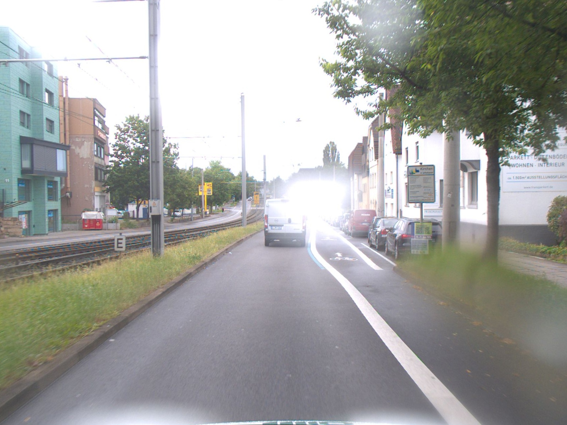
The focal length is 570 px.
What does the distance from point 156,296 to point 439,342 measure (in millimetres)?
4891

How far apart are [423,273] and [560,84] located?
5.84m

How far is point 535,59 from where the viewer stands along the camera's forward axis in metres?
8.31

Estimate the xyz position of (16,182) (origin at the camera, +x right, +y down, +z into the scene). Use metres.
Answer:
(-24.29, -2.62, 51.76)

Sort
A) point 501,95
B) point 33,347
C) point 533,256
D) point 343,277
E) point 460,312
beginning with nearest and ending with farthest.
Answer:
point 33,347 → point 460,312 → point 501,95 → point 343,277 → point 533,256

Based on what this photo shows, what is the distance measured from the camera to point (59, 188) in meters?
63.2

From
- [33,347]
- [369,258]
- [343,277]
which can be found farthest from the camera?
[369,258]

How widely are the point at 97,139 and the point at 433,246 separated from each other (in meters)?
64.6

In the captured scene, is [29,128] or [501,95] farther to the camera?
[29,128]

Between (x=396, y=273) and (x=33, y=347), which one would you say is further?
(x=396, y=273)

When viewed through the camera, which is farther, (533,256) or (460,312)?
(533,256)

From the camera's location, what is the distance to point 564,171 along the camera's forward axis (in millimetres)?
24719

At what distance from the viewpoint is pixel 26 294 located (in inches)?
323

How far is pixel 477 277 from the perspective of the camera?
477 inches

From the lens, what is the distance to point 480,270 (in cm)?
1326

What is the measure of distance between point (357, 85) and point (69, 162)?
66.7m

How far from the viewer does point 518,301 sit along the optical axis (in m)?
8.73

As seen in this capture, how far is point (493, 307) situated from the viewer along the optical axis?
8.52 metres

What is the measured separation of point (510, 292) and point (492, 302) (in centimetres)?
64

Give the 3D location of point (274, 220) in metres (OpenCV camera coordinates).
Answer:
(-0.44, 0.37, 26.85)

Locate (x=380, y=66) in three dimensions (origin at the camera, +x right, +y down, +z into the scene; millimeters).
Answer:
(1935, -2787, 11457)

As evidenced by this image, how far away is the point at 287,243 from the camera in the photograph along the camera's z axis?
2746 cm

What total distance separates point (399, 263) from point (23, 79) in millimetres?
49286
